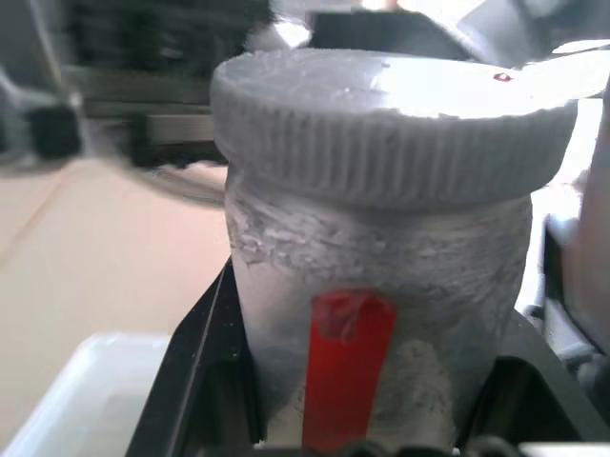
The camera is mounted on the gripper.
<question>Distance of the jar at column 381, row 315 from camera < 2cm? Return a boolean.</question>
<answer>false</answer>
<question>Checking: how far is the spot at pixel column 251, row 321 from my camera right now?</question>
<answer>6.0cm</answer>
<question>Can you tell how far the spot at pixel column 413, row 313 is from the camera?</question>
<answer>5.6cm</answer>
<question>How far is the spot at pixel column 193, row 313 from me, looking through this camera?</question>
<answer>6.7cm</answer>
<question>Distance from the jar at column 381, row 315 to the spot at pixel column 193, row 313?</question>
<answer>3.3cm</answer>
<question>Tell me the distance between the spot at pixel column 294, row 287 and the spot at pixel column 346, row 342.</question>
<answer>1.1cm</answer>
